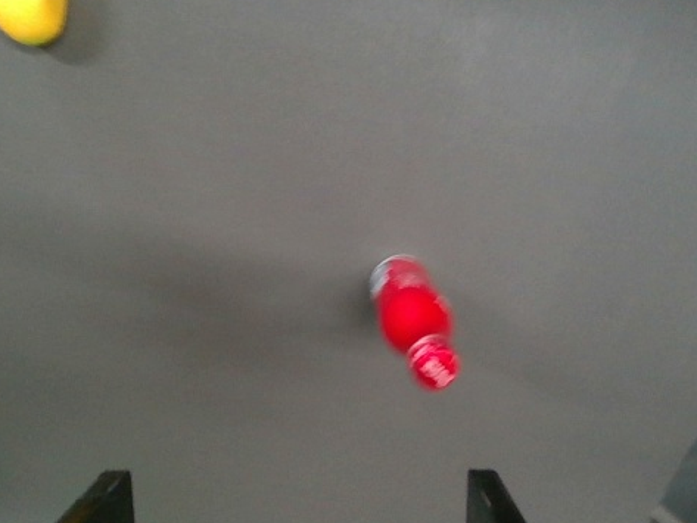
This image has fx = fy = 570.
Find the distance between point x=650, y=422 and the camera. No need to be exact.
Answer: 22 inches.
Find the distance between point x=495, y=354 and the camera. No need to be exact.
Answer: 21 inches.
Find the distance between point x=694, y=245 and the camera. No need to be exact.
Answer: 20 inches.
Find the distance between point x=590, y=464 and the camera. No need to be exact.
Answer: 23 inches.
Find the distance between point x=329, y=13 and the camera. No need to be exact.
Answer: 18 inches.
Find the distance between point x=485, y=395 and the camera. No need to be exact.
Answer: 21 inches.
